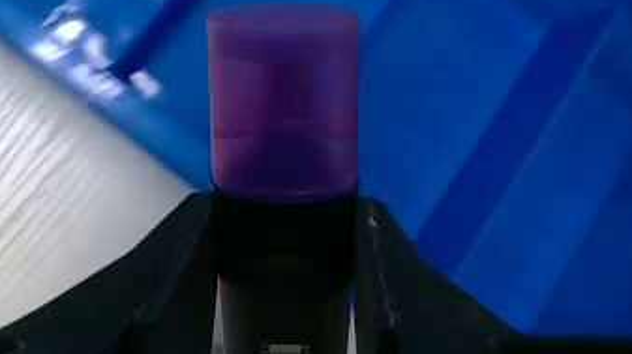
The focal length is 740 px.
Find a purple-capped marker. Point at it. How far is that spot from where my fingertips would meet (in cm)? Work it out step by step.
Where the fingertips would meet: pixel (287, 213), depth ≈ 14.9 cm
Purple-capped marker: pixel (284, 59), depth ≈ 11.9 cm
Forward = object depth - fingertip depth = 11.9 - 14.9 = -3.0 cm
Right of the fingertips ≈ 0.1 cm
Down from the fingertips ≈ -2.8 cm
Distance = √(forward² + right² + down²) = √((-3.0)² + 0.1² + (-2.8)²) = 4.1 cm
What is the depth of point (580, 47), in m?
0.35
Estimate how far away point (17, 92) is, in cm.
32.1
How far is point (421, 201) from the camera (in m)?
0.37
